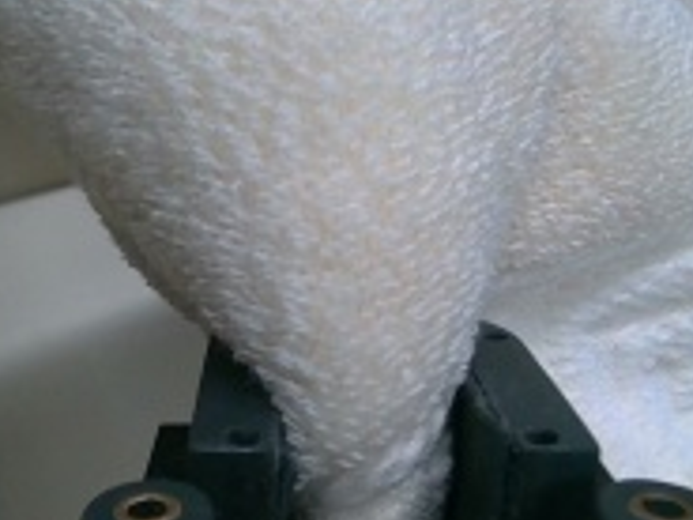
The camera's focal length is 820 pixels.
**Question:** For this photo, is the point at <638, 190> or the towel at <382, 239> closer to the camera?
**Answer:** Of the point at <638, 190> and the towel at <382, 239>, the camera is closer to the towel at <382, 239>.

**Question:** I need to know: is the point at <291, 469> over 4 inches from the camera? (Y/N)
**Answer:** N.

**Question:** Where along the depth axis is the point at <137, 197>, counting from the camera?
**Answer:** The point at <137, 197> is at a depth of 8.0 centimeters.

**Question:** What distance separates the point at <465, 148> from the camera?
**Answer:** The point at <465, 148> has a depth from the camera of 8.9 centimeters.

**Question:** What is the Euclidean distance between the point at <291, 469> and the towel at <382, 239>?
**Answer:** The Euclidean distance from the point at <291, 469> to the towel at <382, 239> measures 2.5 centimeters.

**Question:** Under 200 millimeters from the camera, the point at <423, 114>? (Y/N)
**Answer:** Y.

